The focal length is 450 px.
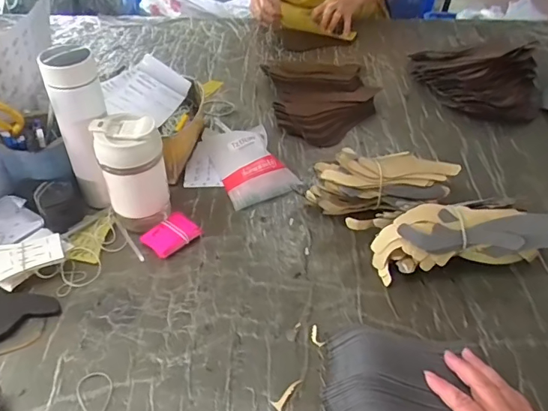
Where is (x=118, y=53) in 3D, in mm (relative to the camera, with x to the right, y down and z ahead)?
(-361, -353, 1042)

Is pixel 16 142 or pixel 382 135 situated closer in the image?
pixel 16 142

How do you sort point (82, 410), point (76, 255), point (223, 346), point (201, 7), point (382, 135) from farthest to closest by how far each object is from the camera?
1. point (201, 7)
2. point (382, 135)
3. point (76, 255)
4. point (223, 346)
5. point (82, 410)

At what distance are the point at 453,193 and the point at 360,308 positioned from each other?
0.281 meters

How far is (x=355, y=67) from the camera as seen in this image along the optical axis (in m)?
1.013

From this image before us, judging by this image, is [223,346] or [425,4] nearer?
[223,346]

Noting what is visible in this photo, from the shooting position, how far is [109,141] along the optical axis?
0.544 meters

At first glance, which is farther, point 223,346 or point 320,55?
point 320,55

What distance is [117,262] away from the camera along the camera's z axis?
59.6 cm

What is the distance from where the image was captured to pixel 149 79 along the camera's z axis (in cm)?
77.7

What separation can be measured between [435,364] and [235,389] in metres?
0.209

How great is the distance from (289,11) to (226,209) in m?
0.776

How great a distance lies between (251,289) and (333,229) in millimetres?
155

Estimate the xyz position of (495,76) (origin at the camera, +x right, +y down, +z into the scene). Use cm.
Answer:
(42.5, -24.9, 89.4)

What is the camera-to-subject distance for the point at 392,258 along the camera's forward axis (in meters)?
0.582

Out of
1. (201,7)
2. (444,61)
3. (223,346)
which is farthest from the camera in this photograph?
(201,7)

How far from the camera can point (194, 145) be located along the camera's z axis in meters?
0.753

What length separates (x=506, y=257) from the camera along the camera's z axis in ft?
1.884

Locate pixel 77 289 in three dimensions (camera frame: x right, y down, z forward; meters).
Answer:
(-0.247, 0.106, 0.562)

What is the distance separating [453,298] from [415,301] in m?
0.047

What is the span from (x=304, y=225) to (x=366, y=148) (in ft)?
0.743

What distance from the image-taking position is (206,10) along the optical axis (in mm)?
1564

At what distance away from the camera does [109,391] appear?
1.536 ft
